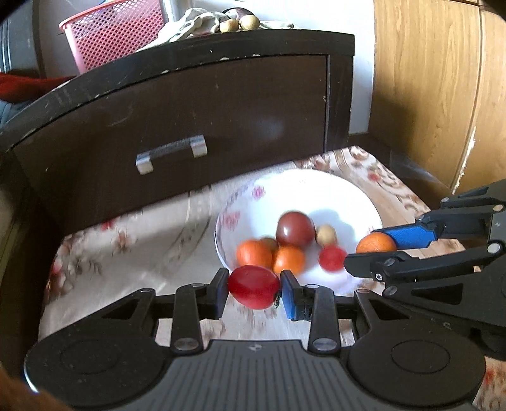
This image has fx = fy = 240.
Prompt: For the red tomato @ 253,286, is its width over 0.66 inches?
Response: yes

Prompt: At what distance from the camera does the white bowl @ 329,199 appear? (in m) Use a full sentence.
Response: Relative to the camera, the white bowl @ 329,199 sits at a depth of 0.294 metres.

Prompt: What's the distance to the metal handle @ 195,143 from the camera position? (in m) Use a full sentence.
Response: From the viewpoint of this photo, the metal handle @ 195,143 is 0.272 metres away.

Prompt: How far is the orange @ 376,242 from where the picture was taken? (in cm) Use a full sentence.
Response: The z-distance from the camera to the orange @ 376,242 is 15.0 centimetres.

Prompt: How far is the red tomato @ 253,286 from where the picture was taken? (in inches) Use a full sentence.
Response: The red tomato @ 253,286 has a depth from the camera of 5.4 inches.

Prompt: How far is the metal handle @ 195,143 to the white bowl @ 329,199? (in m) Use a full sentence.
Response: The straight-line distance between the metal handle @ 195,143 and the white bowl @ 329,199 is 0.183 metres.

